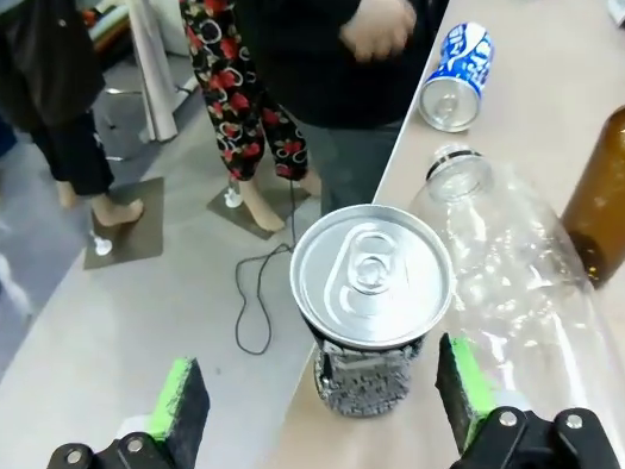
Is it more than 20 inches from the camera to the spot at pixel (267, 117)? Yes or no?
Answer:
yes
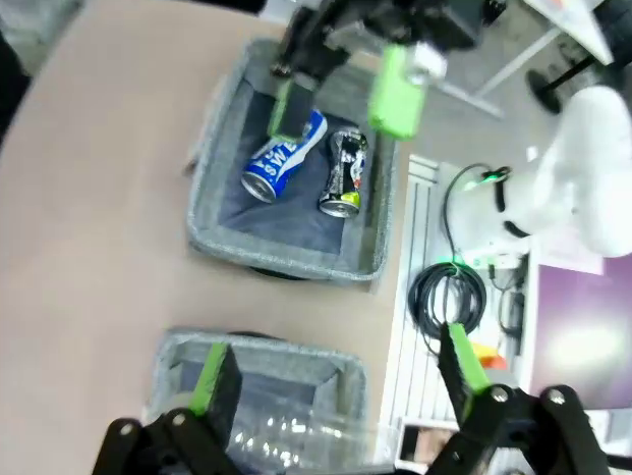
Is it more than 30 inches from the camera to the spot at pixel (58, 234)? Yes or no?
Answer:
no
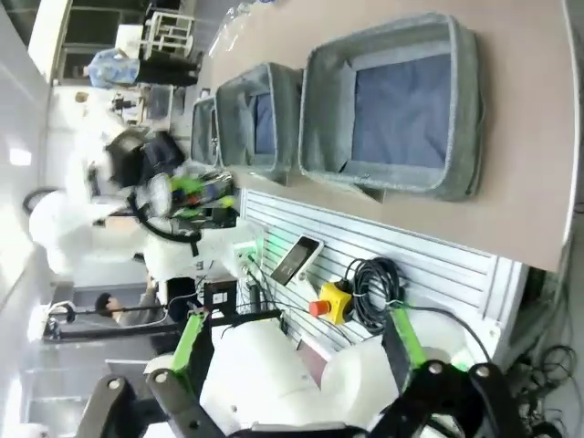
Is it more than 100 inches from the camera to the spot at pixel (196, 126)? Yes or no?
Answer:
no
